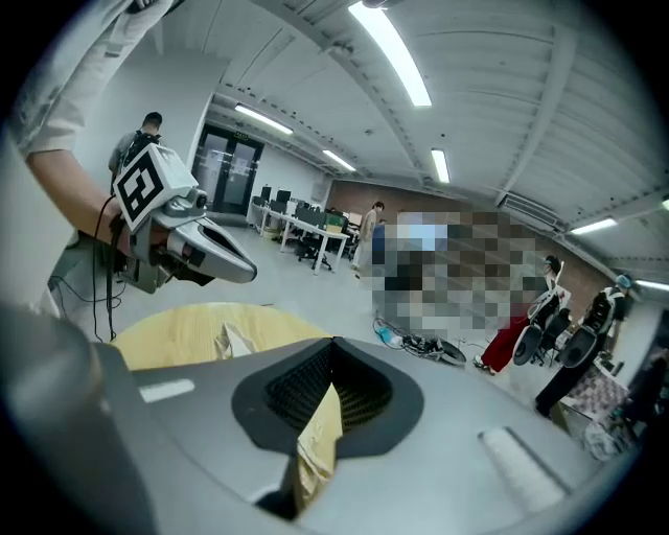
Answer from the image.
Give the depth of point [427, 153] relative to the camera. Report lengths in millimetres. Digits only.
2645

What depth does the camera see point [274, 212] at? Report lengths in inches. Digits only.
136.7

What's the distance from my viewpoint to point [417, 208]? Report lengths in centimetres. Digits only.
419.6

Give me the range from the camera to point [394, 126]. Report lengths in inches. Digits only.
83.1

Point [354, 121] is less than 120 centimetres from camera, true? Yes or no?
no

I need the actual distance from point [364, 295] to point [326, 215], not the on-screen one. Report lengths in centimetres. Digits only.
144.9

